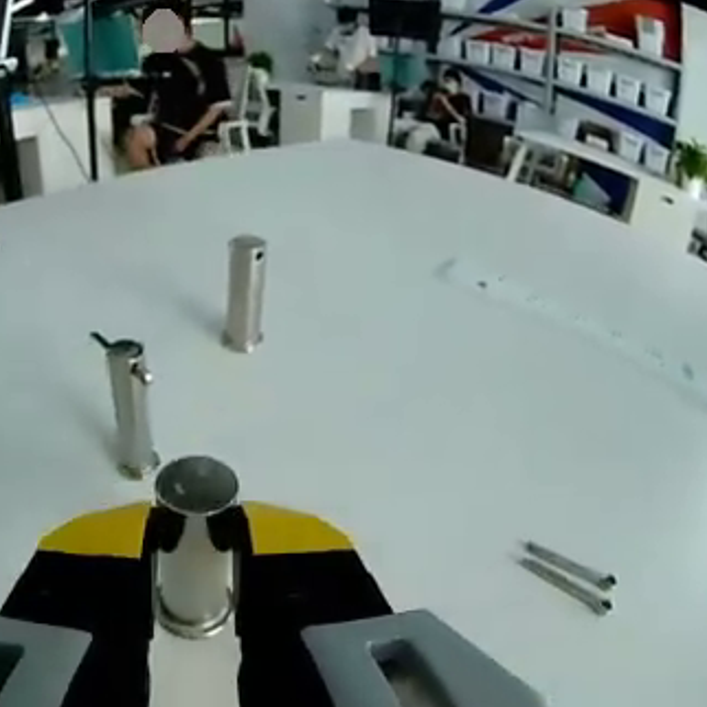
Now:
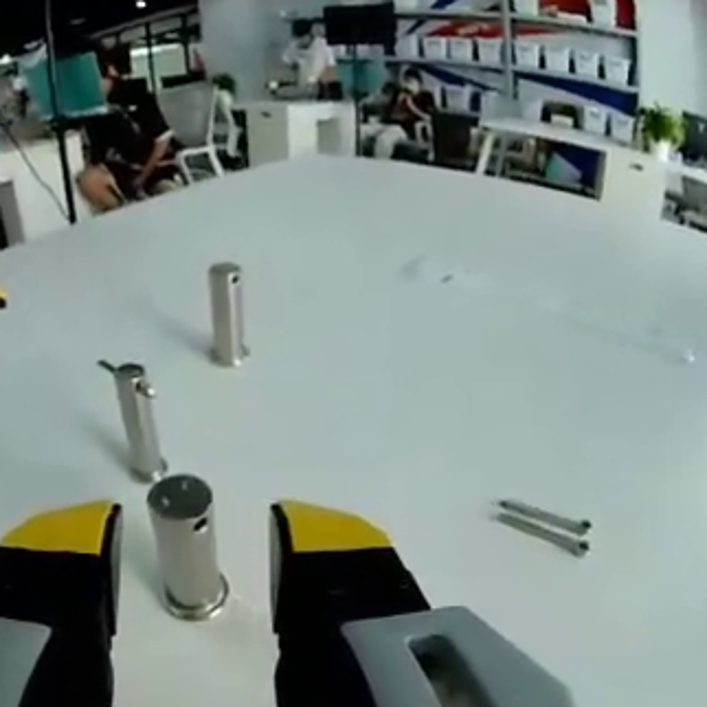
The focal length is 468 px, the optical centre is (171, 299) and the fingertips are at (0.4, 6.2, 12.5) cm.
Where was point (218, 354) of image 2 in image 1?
[230, 337]
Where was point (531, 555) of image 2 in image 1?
[554, 608]
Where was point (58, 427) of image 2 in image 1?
[43, 402]
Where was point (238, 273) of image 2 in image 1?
[262, 249]
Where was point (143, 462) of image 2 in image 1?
[133, 455]
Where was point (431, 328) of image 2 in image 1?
[461, 337]
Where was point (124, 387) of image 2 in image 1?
[117, 367]
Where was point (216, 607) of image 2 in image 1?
[217, 624]
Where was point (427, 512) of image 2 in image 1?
[447, 547]
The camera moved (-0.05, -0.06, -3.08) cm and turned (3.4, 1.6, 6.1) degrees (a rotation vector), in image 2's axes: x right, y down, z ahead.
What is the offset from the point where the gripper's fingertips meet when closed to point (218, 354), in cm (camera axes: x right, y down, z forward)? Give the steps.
In image 1: (230, 337)
Lens distortion: small
Corrected for the turn = (230, 337) rotated by (-3.4, -1.6, -6.1) degrees = (222, 359)
Shift in y = 359 − 354 = 5 px, too small to triangulate
Depth ≈ 30.0 cm
Right of the camera = (x − centre x) × depth / focal length = (218 − 171) × 30.0 / 468 = 3.0 cm
Down from the camera = (y − centre y) × depth / focal length = (354 − 299) × 30.0 / 468 = 3.5 cm
From the fingertips = (right, down, depth) − fingertips = (3.0, 3.5, 30.0) − (0.4, 6.2, 12.5) = (2.6, -2.7, 17.5) cm
If I closed now, would that point be between the fingertips? no
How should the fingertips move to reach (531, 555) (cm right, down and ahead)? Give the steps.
In image 1: (554, 608)
Lens distortion: too large to triangulate
Depth ≈ 13.2 cm
Right of the camera ≈ 15.4 cm
Down from the camera ≈ 11.0 cm
From the fingertips = (right, down, depth) − fingertips = (15.4, 11.0, 13.2) − (0.4, 6.2, 12.5) = (15.0, 4.8, 0.7) cm
If I closed now, would that point be between the fingertips? no
